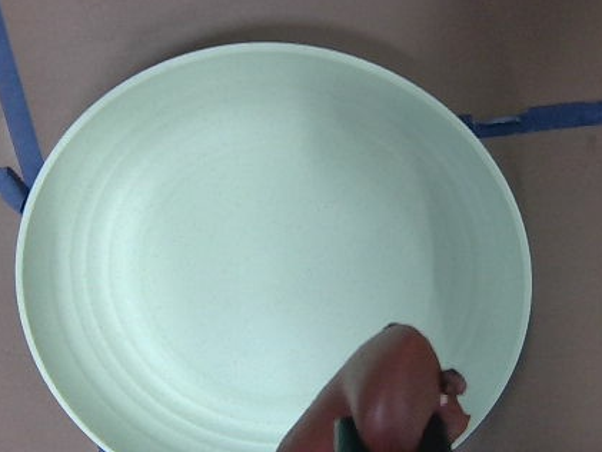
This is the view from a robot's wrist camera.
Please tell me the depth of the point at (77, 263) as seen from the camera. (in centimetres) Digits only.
27.1
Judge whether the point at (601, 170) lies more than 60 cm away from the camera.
No
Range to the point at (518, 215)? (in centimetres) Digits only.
24.0
